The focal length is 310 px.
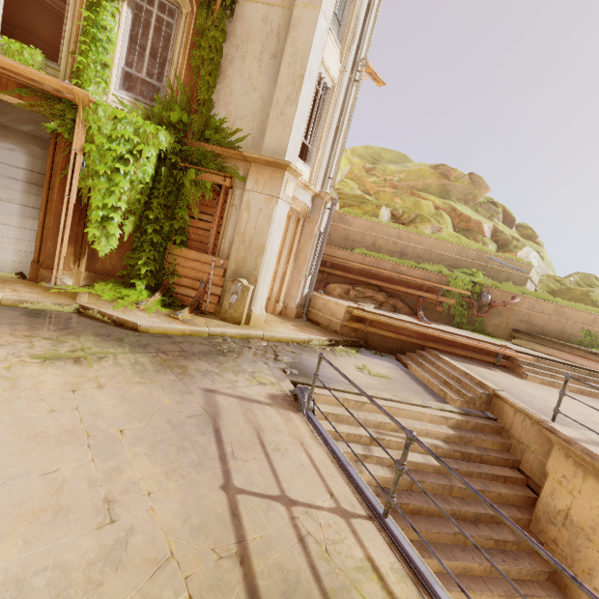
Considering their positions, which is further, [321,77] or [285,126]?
[321,77]

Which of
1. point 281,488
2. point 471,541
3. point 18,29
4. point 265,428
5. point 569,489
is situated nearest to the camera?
point 471,541

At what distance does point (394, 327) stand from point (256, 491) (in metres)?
8.07

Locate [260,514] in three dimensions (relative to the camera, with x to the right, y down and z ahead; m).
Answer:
(-0.37, 2.02, 2.93)

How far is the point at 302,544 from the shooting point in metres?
2.73

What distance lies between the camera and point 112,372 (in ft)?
15.6

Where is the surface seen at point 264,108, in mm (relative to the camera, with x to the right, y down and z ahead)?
(-955, -5182, 8343)

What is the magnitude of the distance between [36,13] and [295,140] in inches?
461

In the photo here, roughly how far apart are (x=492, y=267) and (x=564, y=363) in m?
5.17

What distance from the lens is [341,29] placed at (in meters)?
9.73

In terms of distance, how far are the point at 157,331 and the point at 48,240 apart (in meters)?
3.83

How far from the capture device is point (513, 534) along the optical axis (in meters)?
5.22

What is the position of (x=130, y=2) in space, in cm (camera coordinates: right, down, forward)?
(-412, -726, 749)

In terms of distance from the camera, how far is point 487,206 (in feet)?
78.8

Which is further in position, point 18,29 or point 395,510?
point 18,29

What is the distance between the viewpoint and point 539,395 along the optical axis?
311 inches

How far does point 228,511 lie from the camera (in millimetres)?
2869

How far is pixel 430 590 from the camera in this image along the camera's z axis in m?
2.58

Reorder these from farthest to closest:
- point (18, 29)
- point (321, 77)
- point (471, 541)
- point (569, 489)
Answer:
1. point (18, 29)
2. point (321, 77)
3. point (569, 489)
4. point (471, 541)

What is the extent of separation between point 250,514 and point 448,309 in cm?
1194

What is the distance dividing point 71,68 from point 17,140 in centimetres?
207

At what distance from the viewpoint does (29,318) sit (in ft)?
19.4
